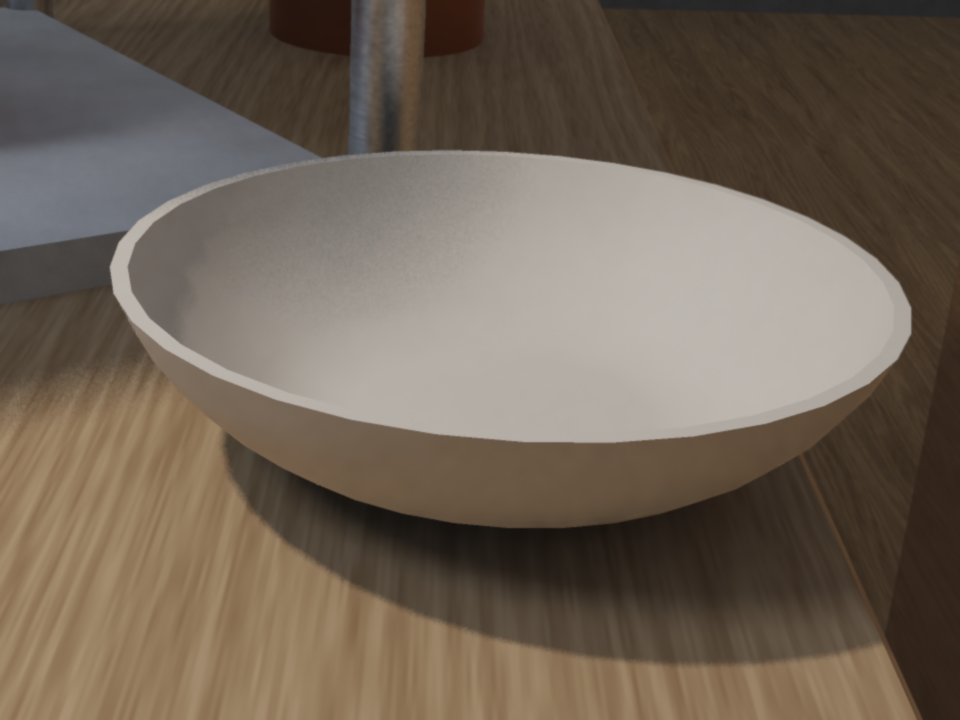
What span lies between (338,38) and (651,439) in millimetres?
398

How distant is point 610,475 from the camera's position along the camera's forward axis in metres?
0.223

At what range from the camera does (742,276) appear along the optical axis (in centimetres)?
32.2

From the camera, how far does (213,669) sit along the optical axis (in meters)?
0.223

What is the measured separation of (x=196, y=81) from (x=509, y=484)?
35.0 cm

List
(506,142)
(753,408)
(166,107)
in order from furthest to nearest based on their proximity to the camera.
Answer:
1. (506,142)
2. (166,107)
3. (753,408)

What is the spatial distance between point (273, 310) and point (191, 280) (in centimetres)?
2.2

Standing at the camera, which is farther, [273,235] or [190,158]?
[190,158]

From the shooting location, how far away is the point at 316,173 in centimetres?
33.3

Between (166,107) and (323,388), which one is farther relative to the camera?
(166,107)

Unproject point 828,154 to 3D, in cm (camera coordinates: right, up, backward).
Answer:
(62.5, 36.9, -271.3)

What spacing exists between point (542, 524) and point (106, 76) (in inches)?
11.76

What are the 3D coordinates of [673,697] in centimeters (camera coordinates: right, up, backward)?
(2.9, -5.0, -22.3)

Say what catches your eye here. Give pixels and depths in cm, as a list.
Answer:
- bowl (508, 330): 33.3 cm

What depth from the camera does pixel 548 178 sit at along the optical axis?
0.346 m

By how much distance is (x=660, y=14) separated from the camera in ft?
12.501

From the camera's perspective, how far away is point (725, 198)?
33.0cm

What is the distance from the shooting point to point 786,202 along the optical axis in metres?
2.438
